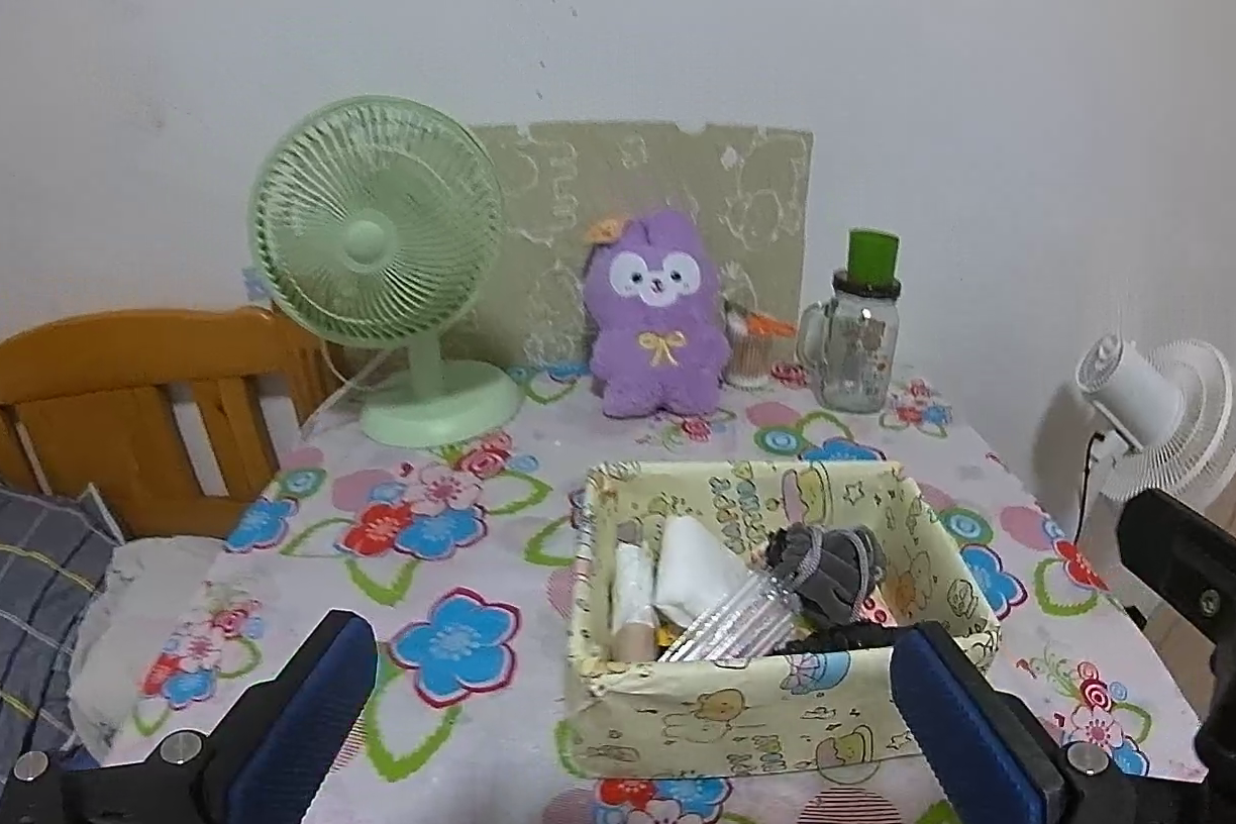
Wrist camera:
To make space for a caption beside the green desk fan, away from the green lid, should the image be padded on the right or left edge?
Left
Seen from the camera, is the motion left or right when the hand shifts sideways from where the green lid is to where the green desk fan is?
Left
